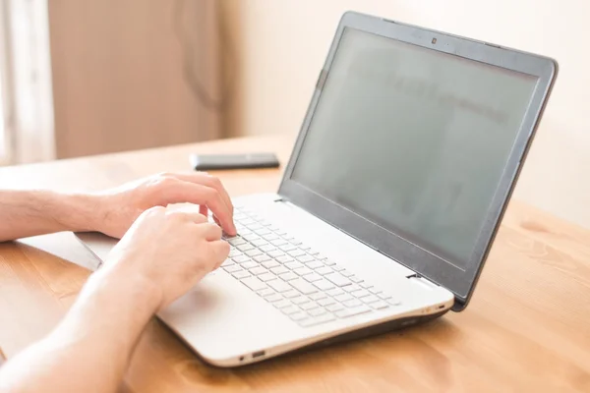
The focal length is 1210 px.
From the viewpoint of this photo, the smartphone on desk is 1.57 metres away.
distance from the laptop keyboard near (x=296, y=274) to the laptop near (x=374, y=196) is roughly 0.15 metres
The true length of the laptop, not its pixel size, is 0.43 metres.
The estimated distance from the laptop screen near (x=413, y=140) to the smartphone on desk near (x=233, y=161) is 0.38 metres.
Looking through the camera, the laptop keyboard is about 1.17 metres away.
